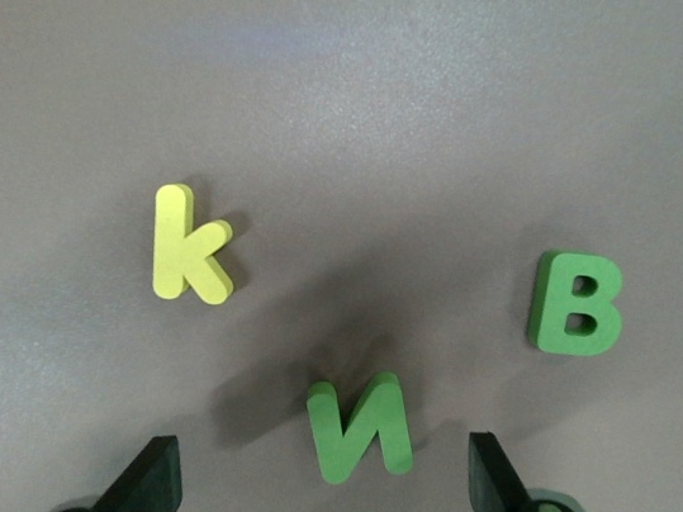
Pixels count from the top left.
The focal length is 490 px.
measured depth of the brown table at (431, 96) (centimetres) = 14.1
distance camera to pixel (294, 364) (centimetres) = 15.5
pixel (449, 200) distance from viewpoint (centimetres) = 14.6
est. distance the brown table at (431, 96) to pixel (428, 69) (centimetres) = 0.8
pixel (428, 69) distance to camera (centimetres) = 13.9
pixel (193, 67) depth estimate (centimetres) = 14.1
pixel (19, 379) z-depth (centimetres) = 15.8
